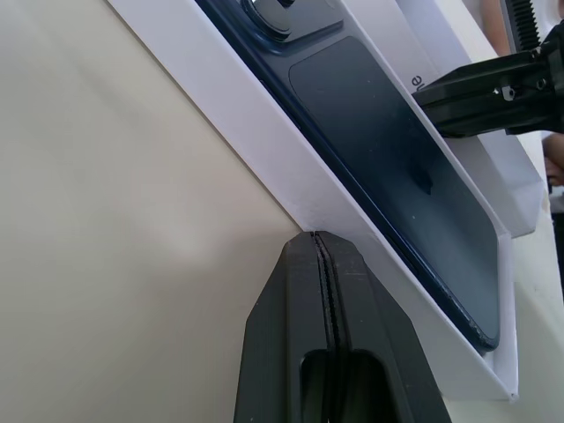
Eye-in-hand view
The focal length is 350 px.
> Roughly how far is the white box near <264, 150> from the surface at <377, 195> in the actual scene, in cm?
My estimate is 3.3 cm.
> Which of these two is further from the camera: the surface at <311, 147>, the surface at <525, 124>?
The surface at <525, 124> is farther.
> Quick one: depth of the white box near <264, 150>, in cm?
Around 9.6 cm.
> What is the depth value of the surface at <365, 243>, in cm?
Around 9.4 cm.
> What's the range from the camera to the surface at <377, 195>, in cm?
That's 9.5 cm.
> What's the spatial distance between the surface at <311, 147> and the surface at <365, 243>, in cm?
Straight line: 2.9 cm.
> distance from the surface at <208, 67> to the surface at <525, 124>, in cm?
Straight line: 13.8 cm.
